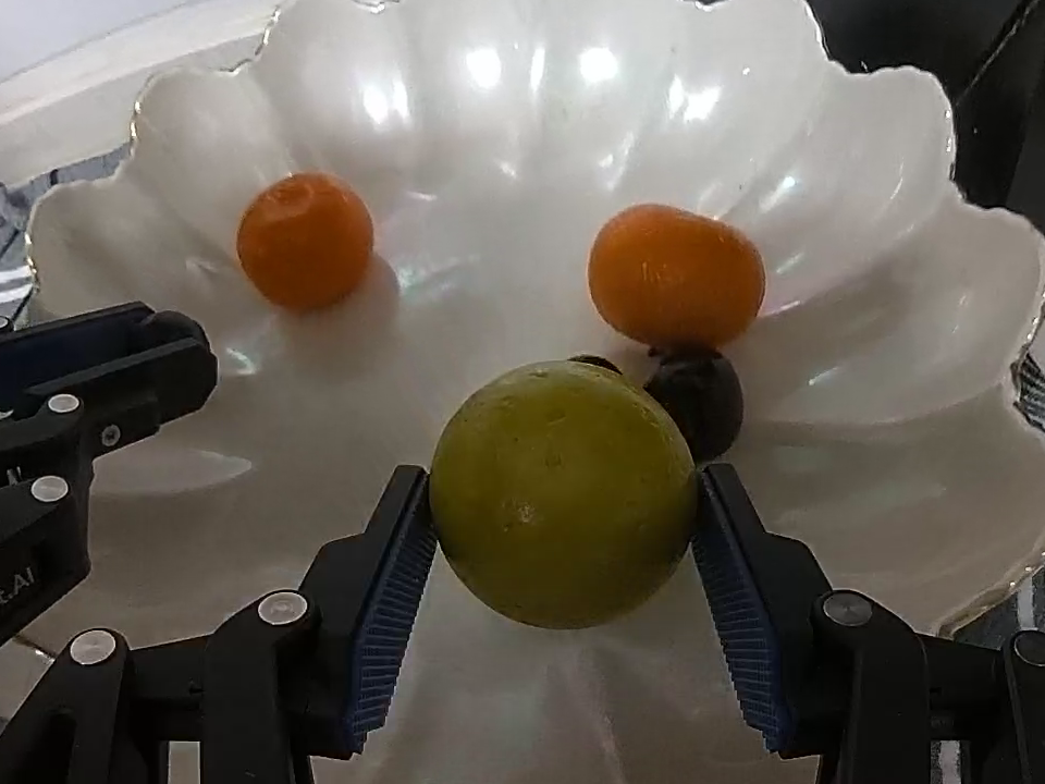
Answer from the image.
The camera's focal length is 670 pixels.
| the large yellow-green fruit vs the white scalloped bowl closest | The large yellow-green fruit. |
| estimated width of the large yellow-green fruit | 0.04 m. |
